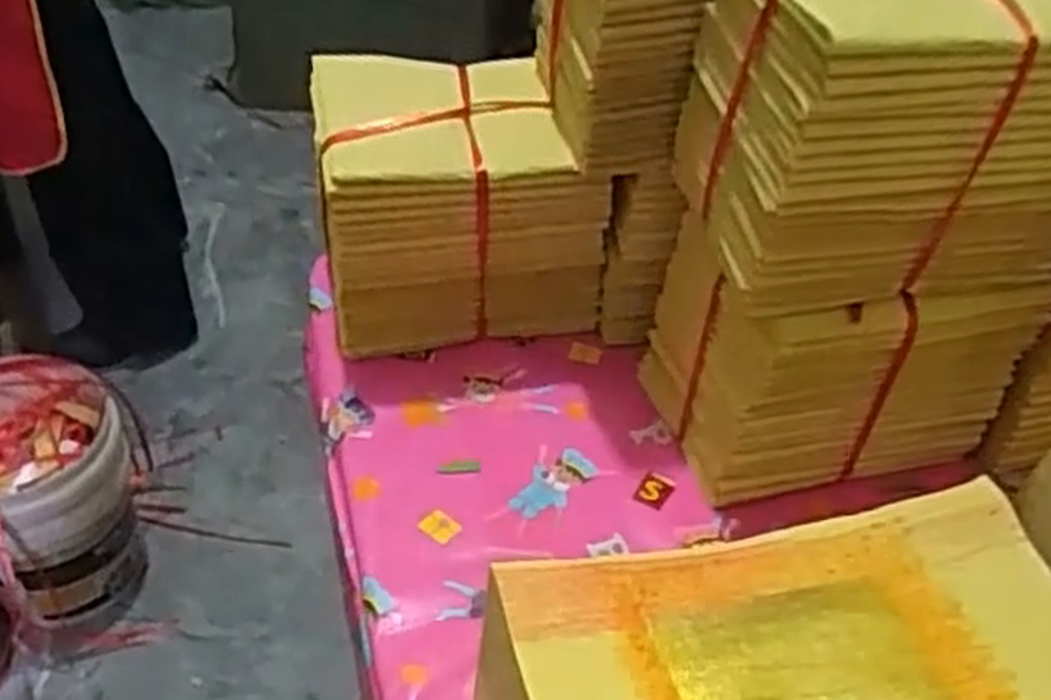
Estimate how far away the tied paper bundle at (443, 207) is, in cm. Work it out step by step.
Opposite edges: (407, 59), (407, 355)
Real span ≈ 18.6 cm
Span in pixels = 355 − 59 = 296 px
Focal length ≈ 1090 px
Distance = focal length × real span ÷ span in pixels = 1090 × 18.6 ÷ 296 = 68.5 cm
